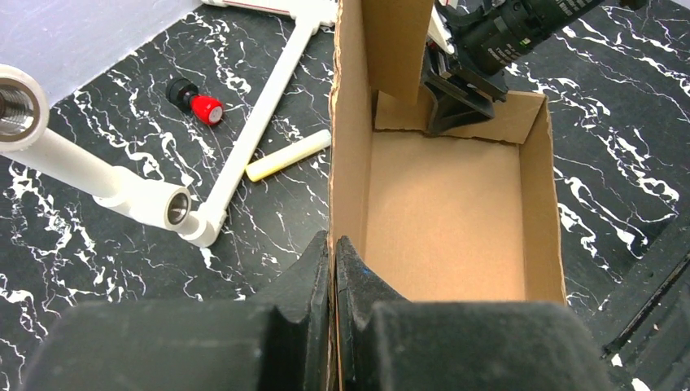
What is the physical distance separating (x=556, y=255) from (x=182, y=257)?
1.357ft

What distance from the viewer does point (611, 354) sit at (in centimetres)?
35.9

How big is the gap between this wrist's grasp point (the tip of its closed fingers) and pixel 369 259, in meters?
0.25

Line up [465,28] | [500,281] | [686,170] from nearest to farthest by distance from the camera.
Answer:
[465,28] < [500,281] < [686,170]

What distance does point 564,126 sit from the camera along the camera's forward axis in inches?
17.69

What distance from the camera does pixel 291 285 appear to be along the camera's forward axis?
3.48 inches

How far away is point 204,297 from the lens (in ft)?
1.35

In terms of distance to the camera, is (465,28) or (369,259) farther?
(369,259)

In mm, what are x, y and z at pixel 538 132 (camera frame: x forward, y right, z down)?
(380, 217, -72)

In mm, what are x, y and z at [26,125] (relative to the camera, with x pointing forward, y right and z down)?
(164, -148, -35)

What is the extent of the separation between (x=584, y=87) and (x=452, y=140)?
0.21m

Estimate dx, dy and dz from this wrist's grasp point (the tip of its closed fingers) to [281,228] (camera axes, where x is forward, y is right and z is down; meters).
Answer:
(0.283, -0.067, 0.019)

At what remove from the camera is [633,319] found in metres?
0.37

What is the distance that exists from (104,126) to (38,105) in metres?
0.40

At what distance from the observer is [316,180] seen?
17.79 inches

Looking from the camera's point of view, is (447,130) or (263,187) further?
(263,187)

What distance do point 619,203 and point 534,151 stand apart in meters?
0.13

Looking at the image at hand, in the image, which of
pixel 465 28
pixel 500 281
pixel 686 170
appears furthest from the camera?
pixel 686 170

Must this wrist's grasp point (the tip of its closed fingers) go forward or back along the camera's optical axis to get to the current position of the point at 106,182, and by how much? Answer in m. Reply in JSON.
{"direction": "forward", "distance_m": 0.105}

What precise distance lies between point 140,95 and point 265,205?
27.5 centimetres

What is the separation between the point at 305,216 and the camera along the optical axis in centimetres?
43.6

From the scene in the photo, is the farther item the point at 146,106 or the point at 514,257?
the point at 146,106

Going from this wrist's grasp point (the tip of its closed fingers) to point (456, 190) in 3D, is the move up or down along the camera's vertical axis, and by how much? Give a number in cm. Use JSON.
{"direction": "up", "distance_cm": 2.8}

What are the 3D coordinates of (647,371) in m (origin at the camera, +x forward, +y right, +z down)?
(0.351, 0.311, 0.174)

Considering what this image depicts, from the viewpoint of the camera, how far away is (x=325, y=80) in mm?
506

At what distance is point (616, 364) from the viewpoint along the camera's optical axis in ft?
1.17
